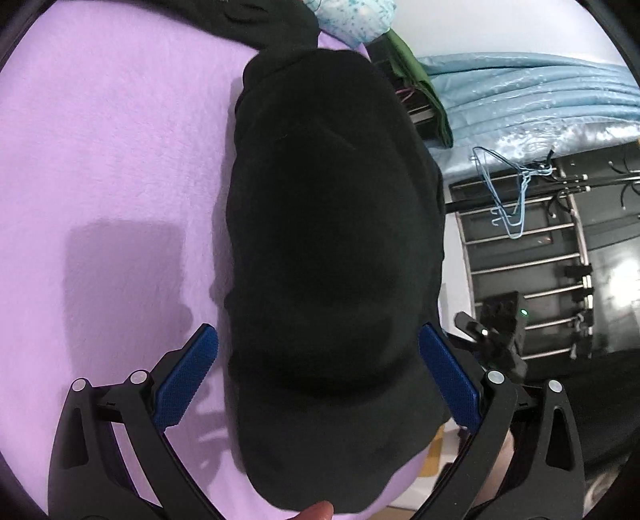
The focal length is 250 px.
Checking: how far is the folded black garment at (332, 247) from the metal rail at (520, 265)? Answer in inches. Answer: 41.6 in.
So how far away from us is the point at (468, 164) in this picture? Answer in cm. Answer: 73.9 cm.
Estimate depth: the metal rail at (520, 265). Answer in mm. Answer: 774 mm.
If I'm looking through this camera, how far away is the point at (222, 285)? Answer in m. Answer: 0.183 m.
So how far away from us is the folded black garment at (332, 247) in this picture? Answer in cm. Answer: 14.3 cm.
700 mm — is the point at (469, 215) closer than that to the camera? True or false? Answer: False.
